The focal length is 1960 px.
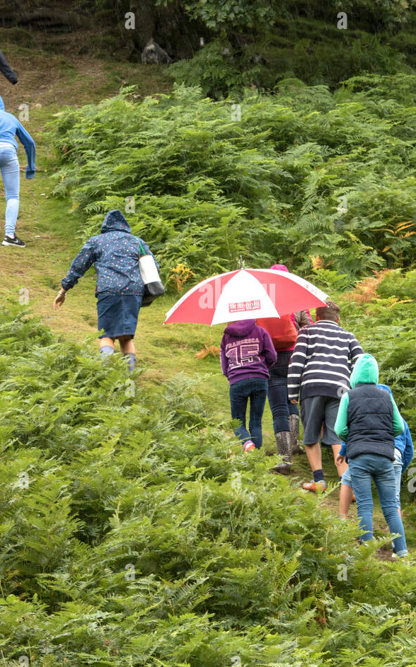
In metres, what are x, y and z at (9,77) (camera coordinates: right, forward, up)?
(-3.20, 31.64, 4.13)

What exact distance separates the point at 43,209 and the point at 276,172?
12.8ft

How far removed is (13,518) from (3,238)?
1550 cm

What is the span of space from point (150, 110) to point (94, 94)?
5.26 metres

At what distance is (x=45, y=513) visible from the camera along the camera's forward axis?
46.2 feet

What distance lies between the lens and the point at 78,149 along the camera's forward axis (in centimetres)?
3391

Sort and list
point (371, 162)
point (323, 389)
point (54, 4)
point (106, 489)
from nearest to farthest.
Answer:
1. point (106, 489)
2. point (323, 389)
3. point (371, 162)
4. point (54, 4)

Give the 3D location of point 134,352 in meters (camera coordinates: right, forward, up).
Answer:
(-0.85, 22.64, -0.22)

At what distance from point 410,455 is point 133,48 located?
2609 cm

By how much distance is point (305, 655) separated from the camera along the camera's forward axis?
1238cm

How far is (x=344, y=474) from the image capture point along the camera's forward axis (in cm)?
1763

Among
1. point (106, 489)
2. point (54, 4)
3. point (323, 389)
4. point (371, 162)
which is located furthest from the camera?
point (54, 4)

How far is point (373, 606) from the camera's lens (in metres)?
14.8

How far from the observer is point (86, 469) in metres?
15.8

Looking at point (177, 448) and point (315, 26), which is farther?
point (315, 26)

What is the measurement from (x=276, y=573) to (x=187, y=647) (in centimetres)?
236

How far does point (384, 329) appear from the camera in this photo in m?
23.3

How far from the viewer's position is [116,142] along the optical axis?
33.6 metres

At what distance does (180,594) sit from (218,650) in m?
1.33

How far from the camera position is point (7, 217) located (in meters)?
27.7

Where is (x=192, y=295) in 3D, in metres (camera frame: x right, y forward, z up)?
(-0.16, 20.24, 0.40)

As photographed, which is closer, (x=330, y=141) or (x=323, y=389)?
(x=323, y=389)
